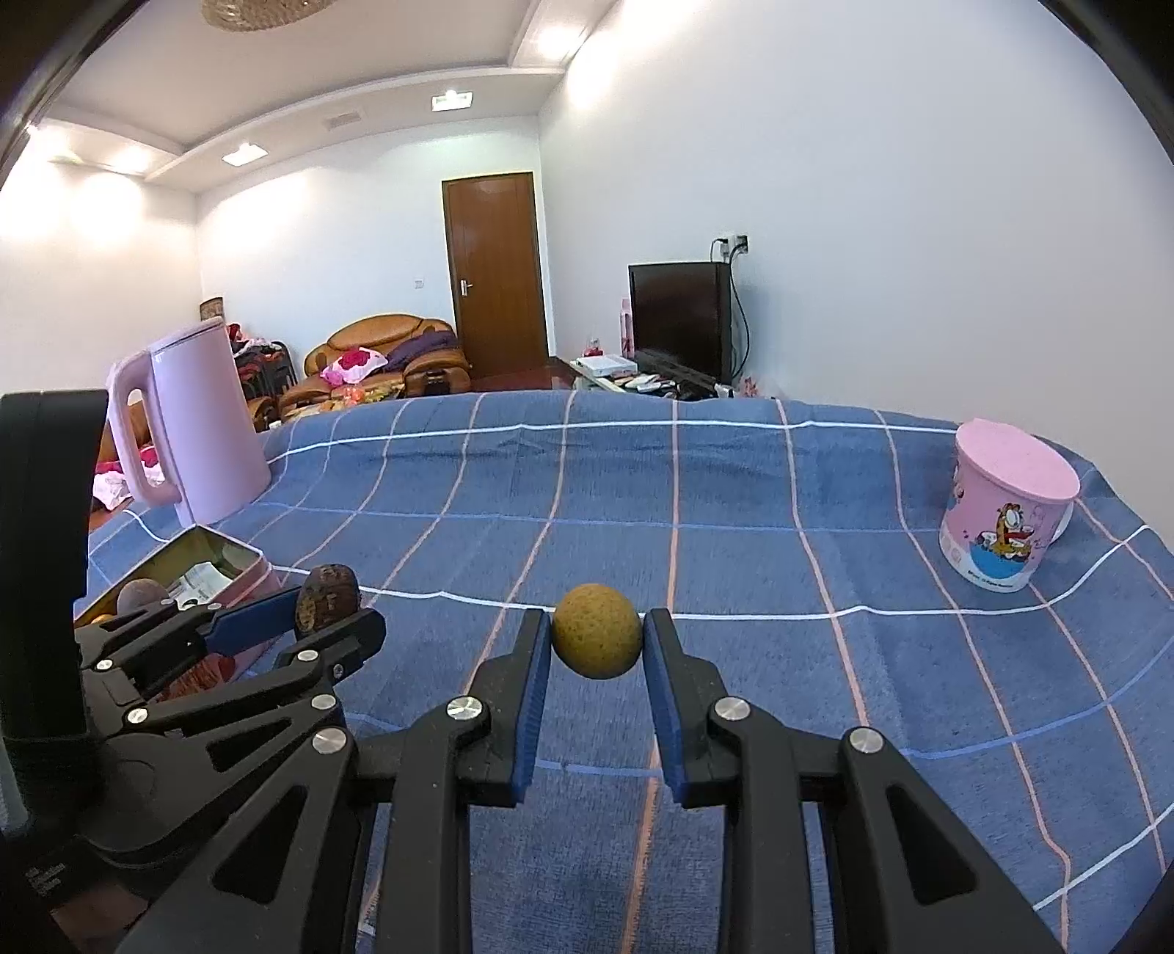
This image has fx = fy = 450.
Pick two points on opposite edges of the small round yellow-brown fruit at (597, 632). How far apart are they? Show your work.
Real span ≈ 2.6 cm
Opposite edges: (597, 584), (597, 679)
Span in pixels = 679 − 584 = 95 px
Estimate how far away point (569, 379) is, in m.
3.733
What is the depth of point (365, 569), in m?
0.282
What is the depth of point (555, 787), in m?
0.149
